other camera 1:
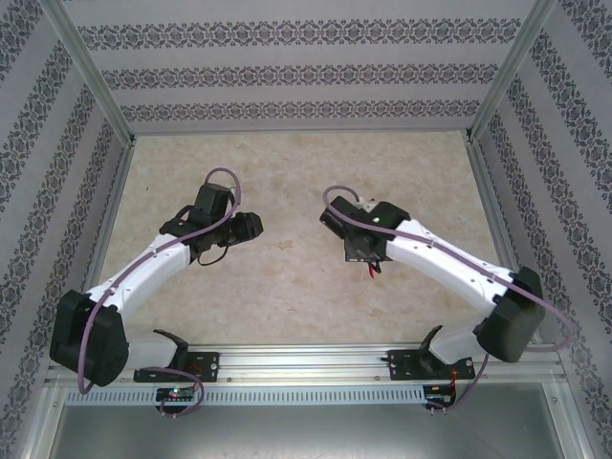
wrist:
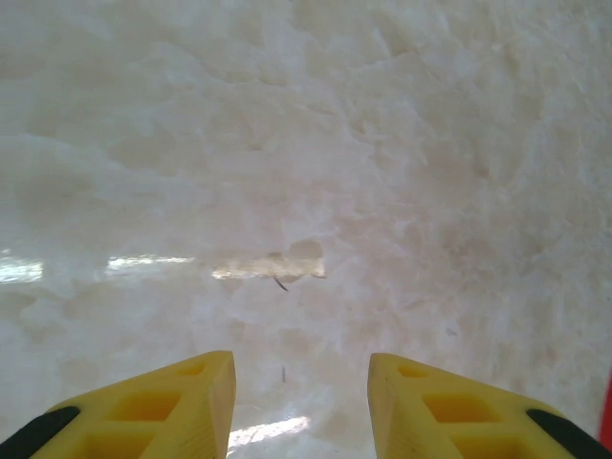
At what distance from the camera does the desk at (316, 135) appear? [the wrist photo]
10.1 inches

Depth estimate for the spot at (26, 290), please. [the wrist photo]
6.8 inches

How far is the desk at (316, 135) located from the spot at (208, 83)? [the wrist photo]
3.0 inches

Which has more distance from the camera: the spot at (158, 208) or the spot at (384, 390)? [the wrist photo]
The spot at (158, 208)

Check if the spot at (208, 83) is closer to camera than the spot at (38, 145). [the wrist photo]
No

